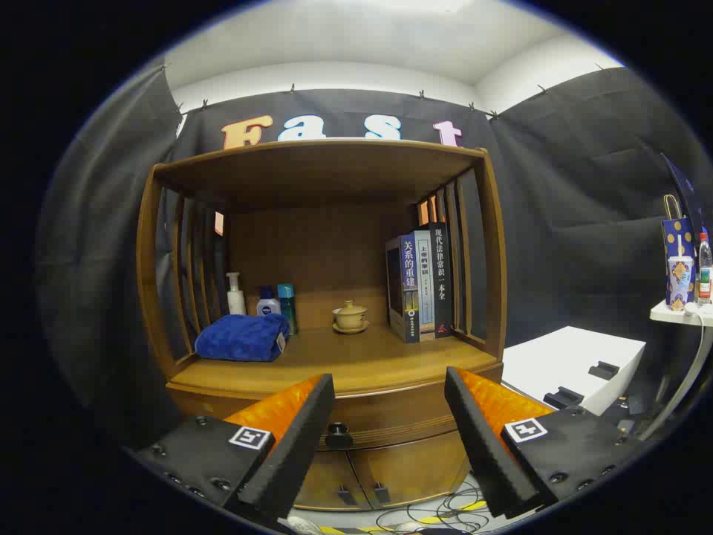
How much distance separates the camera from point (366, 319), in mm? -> 743mm
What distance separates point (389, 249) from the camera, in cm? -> 67.8cm
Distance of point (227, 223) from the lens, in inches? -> 27.6in
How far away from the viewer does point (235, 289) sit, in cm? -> 65.5cm
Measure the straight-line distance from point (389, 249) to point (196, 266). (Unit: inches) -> 21.1in
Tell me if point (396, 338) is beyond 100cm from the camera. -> No
